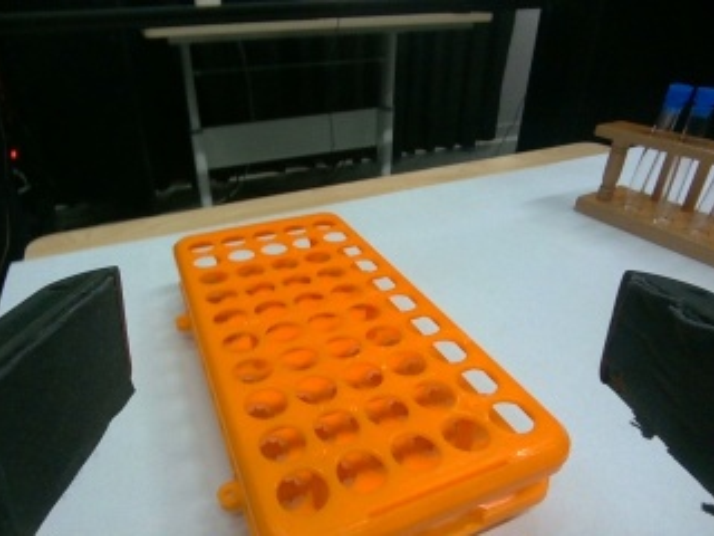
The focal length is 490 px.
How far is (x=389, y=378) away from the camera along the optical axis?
0.218 metres

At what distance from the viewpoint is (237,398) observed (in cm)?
20.3

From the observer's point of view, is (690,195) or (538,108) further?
(538,108)

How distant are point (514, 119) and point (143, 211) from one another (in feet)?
7.133

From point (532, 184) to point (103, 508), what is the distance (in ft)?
1.715

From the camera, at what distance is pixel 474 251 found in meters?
0.428

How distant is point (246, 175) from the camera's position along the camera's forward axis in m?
2.287

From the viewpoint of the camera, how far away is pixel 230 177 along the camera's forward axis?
7.409 feet

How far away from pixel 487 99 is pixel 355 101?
0.853 metres

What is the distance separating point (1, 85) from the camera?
161.4 cm

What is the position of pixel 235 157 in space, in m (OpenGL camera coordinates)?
(-0.462, 0.419, -1.808)

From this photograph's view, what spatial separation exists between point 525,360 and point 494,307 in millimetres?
58

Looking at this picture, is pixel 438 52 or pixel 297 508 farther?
pixel 438 52

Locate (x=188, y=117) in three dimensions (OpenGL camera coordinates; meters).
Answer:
(-0.584, 0.522, -1.636)

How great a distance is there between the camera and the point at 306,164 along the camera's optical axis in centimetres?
239.6

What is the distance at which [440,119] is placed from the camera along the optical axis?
261.1 centimetres

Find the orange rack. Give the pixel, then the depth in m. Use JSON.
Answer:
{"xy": [349, 369], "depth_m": 0.224}

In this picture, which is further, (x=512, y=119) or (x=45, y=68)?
(x=512, y=119)
